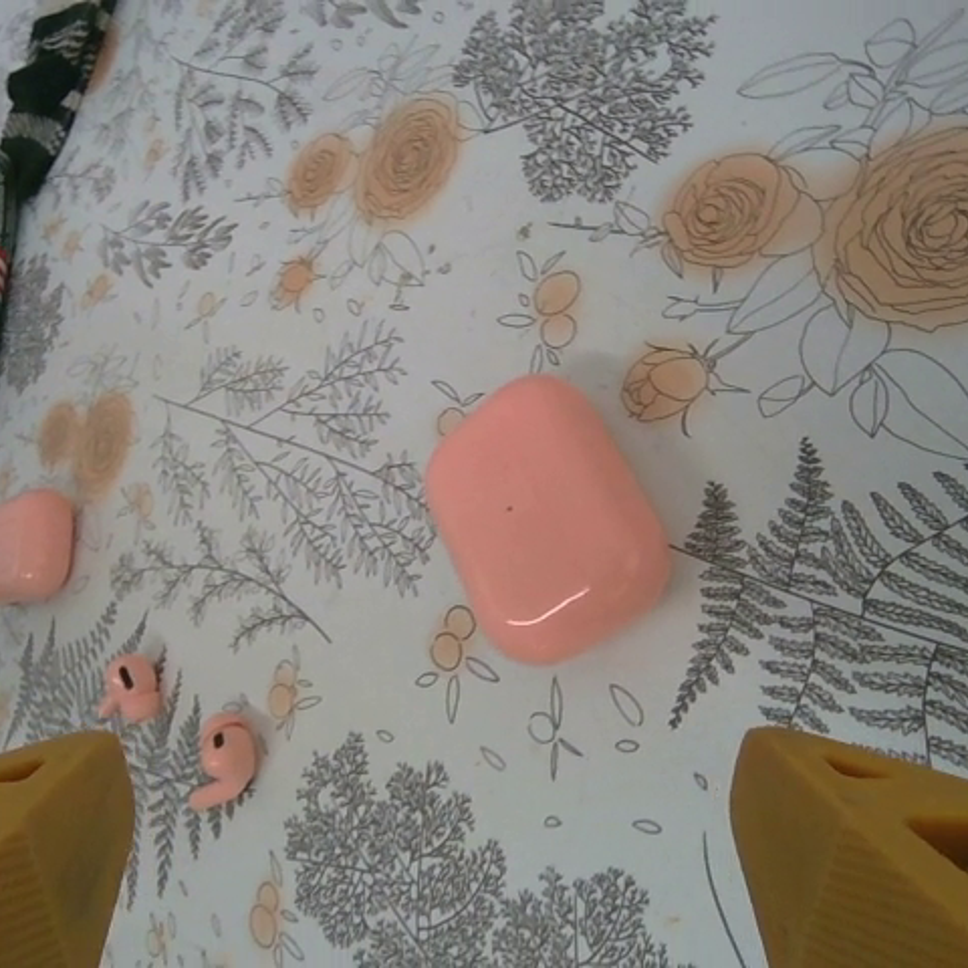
grip width for the pink charging case at column 547, row 519 (meters) = 0.043
distance from camera to the pink charging case at column 547, row 519 (meters) = 0.159
